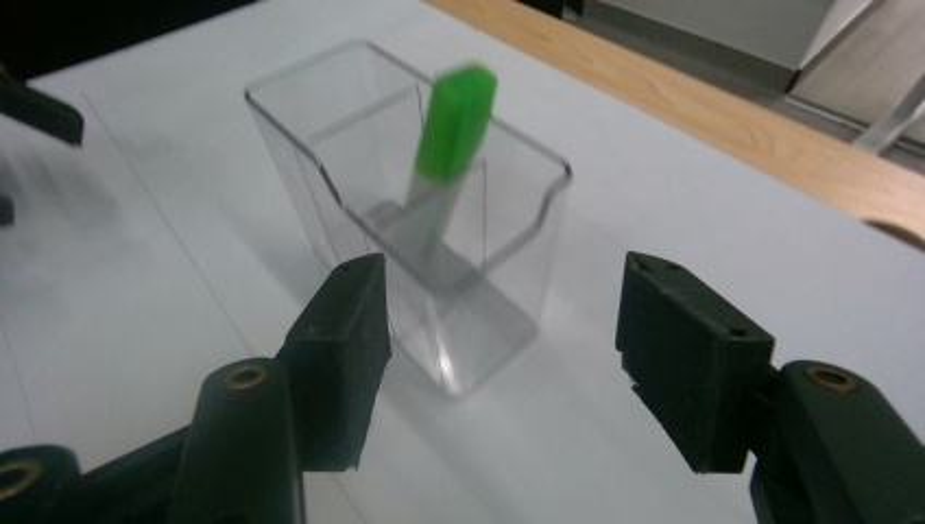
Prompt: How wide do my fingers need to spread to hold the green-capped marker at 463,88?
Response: 0.9 in

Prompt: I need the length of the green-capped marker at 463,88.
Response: 1.6 in

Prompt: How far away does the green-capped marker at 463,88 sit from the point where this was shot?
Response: 6.2 in

